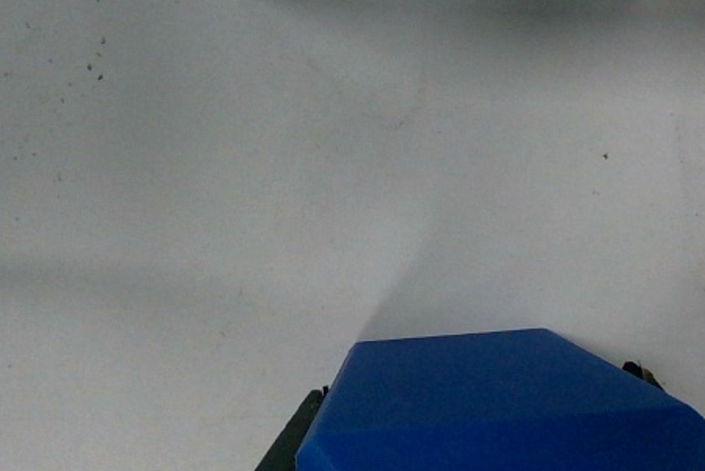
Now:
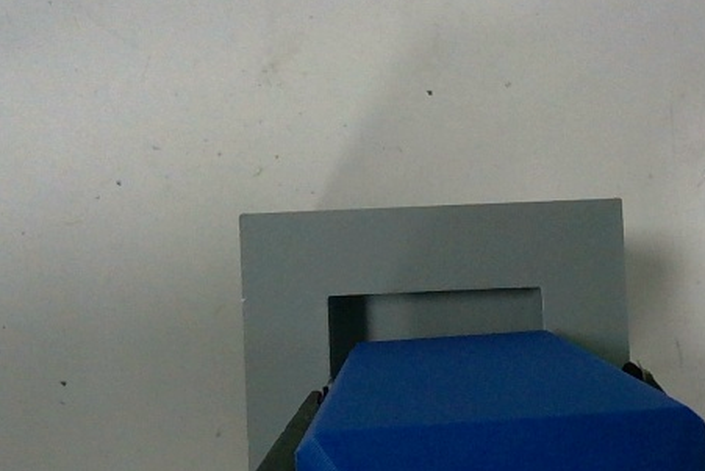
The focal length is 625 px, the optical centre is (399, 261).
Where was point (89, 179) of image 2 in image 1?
out of view
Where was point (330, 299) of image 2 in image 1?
out of view
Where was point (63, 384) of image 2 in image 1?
out of view
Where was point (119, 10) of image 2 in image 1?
out of view
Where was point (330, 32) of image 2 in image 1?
out of view
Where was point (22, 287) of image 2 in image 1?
out of view
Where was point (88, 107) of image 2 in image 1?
out of view
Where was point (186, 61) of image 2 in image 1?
out of view
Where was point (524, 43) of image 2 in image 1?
out of view
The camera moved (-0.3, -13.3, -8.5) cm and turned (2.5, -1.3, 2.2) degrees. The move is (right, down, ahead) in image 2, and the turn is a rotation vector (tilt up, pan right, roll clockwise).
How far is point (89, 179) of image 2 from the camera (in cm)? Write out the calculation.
In image 1: out of view, so can't triangulate
Depth by eye ≈ 22.6 cm
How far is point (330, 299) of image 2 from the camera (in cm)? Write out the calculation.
In image 1: out of view, so can't triangulate
Depth by eye ≈ 14.6 cm
